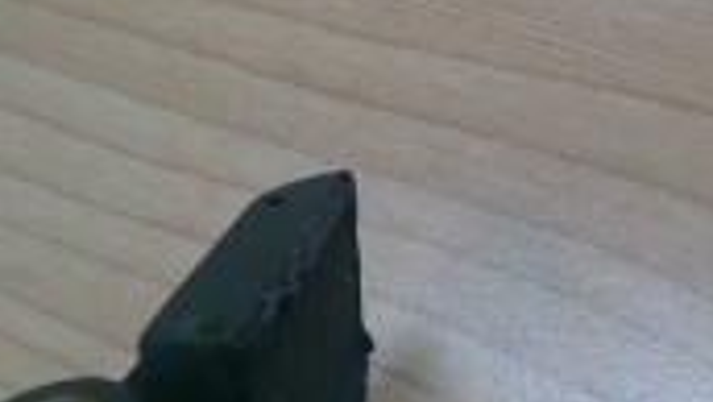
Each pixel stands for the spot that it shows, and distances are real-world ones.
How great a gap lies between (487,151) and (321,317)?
2.04 inches

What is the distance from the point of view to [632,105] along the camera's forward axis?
0.408 ft

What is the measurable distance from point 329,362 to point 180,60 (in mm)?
80

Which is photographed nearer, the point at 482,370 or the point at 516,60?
the point at 482,370

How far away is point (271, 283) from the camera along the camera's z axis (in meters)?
0.08

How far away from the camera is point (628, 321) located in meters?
0.11

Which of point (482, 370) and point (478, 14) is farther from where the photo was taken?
point (478, 14)

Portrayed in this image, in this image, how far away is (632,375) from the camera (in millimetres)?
106

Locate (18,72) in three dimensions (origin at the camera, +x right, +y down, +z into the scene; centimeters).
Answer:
(-5.3, -2.1, 15.9)

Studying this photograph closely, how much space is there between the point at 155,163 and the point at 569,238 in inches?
2.49

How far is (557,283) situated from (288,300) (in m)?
0.05

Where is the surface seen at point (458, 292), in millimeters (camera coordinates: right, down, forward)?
(14, 12, 118)

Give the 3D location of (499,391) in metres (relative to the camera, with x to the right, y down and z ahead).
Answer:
(0.018, 0.023, 0.110)

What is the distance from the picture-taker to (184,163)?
0.14 metres

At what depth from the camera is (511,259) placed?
118mm

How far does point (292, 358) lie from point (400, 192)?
0.06 meters

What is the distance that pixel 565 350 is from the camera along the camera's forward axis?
0.359 ft

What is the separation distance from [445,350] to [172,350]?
0.05 m

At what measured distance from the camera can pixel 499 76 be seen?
0.13 meters

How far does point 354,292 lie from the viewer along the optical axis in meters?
0.09

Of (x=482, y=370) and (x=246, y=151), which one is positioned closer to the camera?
(x=482, y=370)
